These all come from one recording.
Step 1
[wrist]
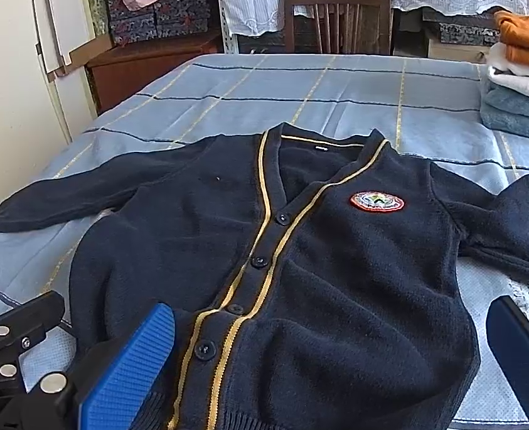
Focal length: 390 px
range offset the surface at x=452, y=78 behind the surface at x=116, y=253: 34.0 cm
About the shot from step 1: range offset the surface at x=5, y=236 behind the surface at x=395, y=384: 21.1 cm
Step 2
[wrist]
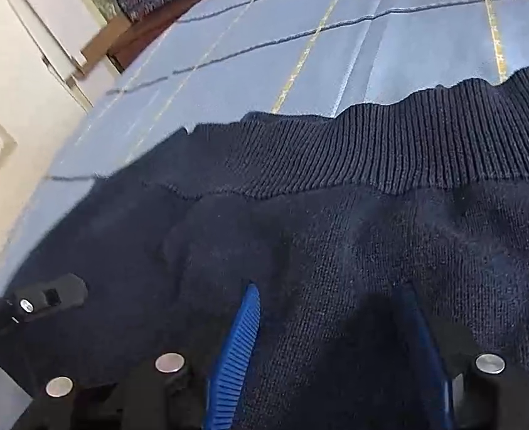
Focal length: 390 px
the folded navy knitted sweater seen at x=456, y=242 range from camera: 12.4 cm
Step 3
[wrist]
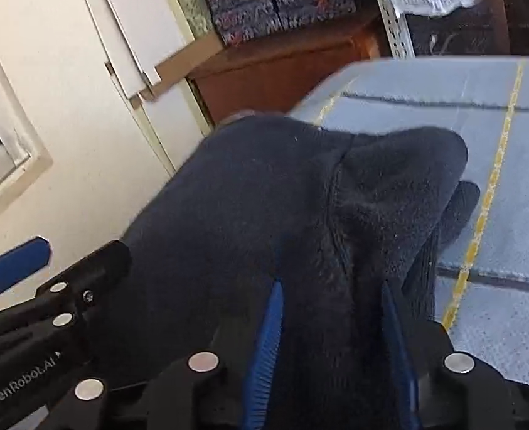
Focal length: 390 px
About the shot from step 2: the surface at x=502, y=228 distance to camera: 11.9 cm
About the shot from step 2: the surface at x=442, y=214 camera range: 13.6 cm
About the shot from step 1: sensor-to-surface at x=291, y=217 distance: 38.2 cm
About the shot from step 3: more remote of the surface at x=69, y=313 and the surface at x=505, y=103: the surface at x=505, y=103
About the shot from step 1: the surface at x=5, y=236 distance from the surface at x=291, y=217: 37.5 cm
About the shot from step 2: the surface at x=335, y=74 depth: 26.2 cm
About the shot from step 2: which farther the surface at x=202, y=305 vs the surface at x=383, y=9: the surface at x=383, y=9
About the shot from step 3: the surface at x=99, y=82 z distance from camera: 98.9 cm
